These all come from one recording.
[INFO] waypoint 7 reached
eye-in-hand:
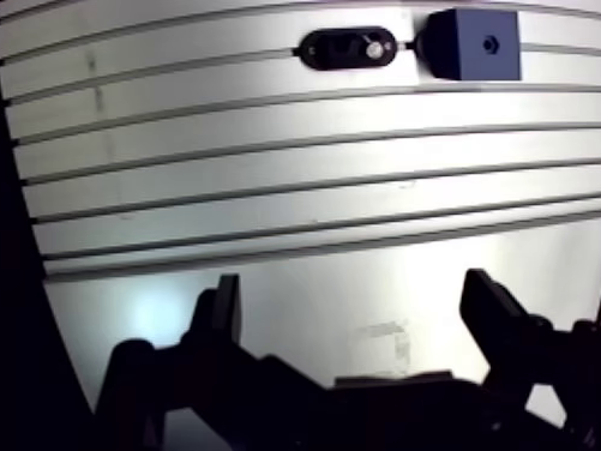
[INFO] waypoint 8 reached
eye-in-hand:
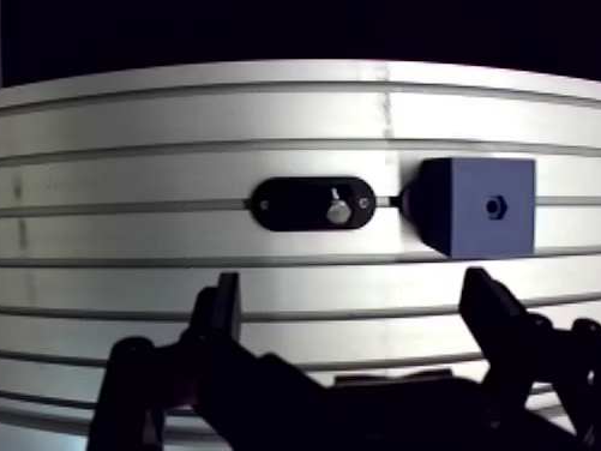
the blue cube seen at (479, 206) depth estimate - 32.6 cm.
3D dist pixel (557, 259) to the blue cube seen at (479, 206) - 15.3 cm.
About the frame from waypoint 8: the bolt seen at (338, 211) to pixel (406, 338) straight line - 15.1 cm.
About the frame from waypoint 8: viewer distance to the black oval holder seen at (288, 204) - 37.7 cm.
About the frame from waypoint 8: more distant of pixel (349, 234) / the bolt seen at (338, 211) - Pixel (349, 234).
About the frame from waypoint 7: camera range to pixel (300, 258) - 53.4 cm.
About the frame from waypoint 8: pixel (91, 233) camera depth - 38.7 cm.
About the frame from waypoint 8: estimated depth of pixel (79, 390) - 40.4 cm.
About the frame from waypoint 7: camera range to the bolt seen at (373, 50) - 42.8 cm.
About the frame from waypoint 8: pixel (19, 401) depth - 40.5 cm.
